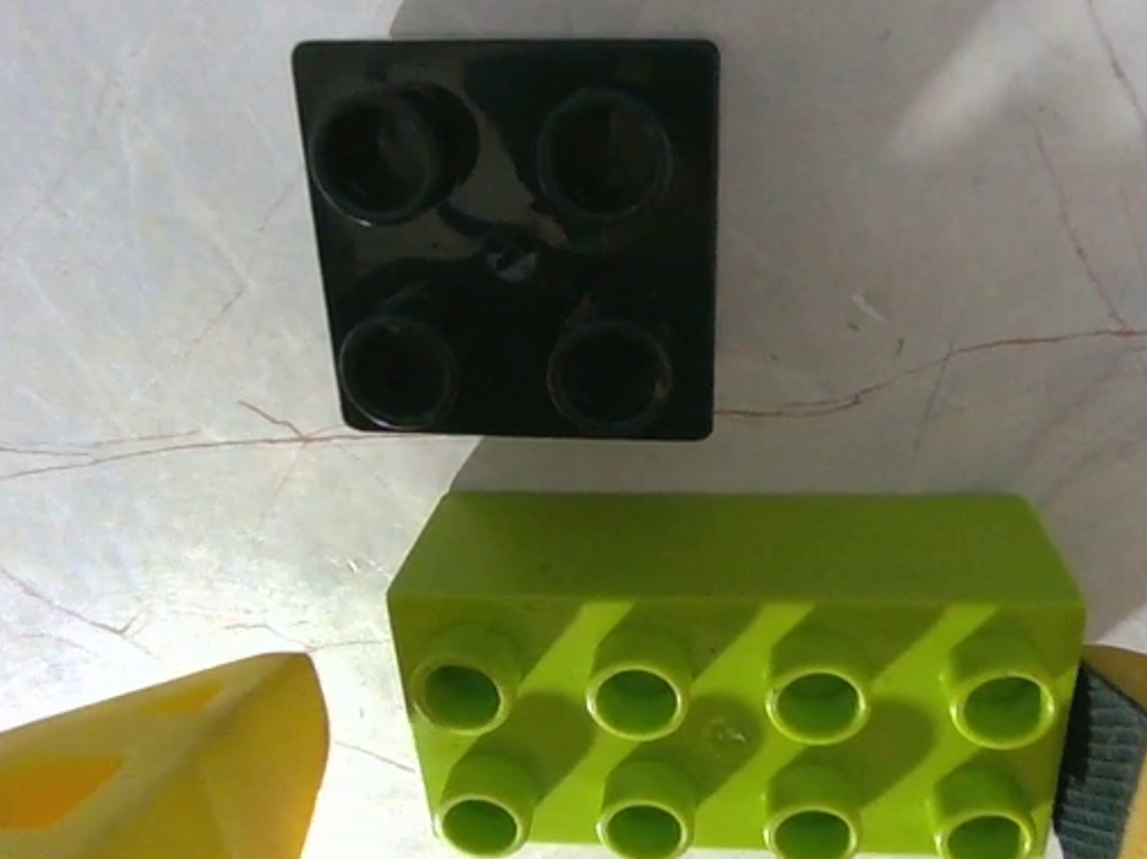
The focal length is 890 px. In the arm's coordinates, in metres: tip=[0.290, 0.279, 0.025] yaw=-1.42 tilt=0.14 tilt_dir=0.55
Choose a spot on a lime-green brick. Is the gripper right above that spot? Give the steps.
Lime-green brick: at (735, 599)
Where the gripper would land: (681, 699)
Offset right in the picture: about 0.006 m
Offset up in the picture: about 0.016 m
Picture right, in the arm's axes = (cos(yaw), sin(yaw)) = (cos(-1.42), sin(-1.42)) = (0.150, -0.989)
Picture up, in the arm's axes = (-sin(yaw), cos(yaw)) = (0.989, 0.150)
Move = offset right * picture right + offset up * picture up = 0.006 * (0.150, -0.989) + 0.016 * (0.989, 0.150) = (0.017, -0.004) m
Goal = tip + move = (0.290, 0.279) + (0.017, -0.004) = (0.307, 0.275) m
Distance to move = sqrt(0.017^2 + (-0.004)^2) = 0.017 m
Lined up (within 0.02 m)? 0.017 < 0.02, so yes
